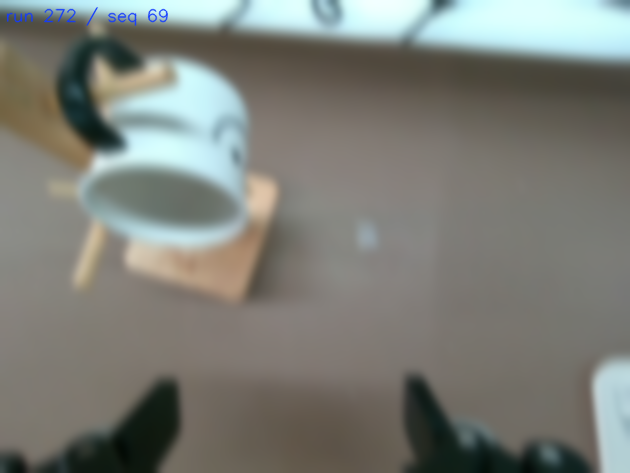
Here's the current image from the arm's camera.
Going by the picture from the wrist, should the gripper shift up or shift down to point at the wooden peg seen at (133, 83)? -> Up
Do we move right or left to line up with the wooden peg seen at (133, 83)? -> Left
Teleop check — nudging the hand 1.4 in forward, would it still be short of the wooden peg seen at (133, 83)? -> No
